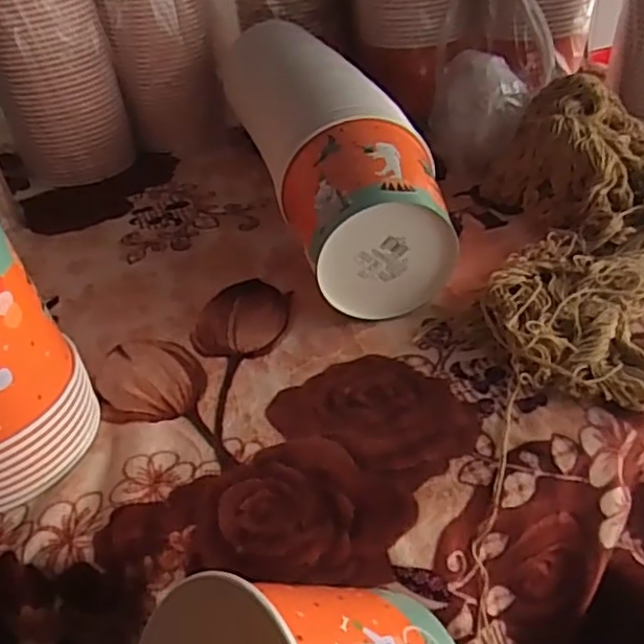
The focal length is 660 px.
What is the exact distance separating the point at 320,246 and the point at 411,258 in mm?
87

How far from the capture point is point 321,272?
59.2cm

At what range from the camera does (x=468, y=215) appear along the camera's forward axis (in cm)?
78.7

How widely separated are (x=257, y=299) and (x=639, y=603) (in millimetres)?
431

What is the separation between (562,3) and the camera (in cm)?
86.8

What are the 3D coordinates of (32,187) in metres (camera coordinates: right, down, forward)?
(-0.429, -0.199, 0.979)

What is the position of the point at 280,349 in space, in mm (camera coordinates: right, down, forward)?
(-39, 26, 621)

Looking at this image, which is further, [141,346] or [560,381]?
[141,346]

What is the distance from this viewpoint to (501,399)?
54.0cm

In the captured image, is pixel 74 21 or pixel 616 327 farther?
pixel 74 21

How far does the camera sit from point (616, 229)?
2.180 feet

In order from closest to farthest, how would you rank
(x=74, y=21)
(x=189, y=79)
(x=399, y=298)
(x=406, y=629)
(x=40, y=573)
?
(x=406, y=629) < (x=40, y=573) < (x=399, y=298) < (x=74, y=21) < (x=189, y=79)

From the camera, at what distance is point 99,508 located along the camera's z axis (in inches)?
19.22

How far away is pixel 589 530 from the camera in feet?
1.668

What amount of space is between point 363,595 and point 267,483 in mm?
134

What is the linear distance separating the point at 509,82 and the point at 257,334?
40.5 centimetres

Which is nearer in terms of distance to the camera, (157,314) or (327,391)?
(327,391)

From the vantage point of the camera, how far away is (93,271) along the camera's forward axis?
77.3 centimetres

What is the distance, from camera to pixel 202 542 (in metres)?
0.460

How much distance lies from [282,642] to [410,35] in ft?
2.674

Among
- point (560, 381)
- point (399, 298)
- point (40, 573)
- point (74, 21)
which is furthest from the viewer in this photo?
point (74, 21)

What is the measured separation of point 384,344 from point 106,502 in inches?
10.78

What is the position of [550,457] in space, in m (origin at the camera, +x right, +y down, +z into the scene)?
(0.170, 0.101, 0.490)
